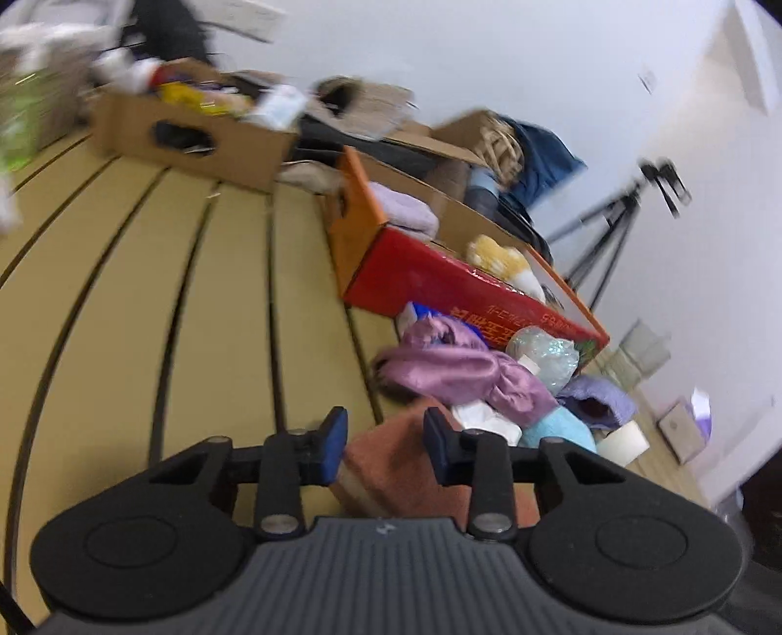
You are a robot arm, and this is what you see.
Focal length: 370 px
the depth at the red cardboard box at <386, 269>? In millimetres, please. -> 258 mm
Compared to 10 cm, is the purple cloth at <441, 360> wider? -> Nope
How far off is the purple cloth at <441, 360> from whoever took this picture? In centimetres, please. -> 20.6 cm
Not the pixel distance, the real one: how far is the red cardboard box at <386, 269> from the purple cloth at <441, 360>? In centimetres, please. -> 8.5 cm
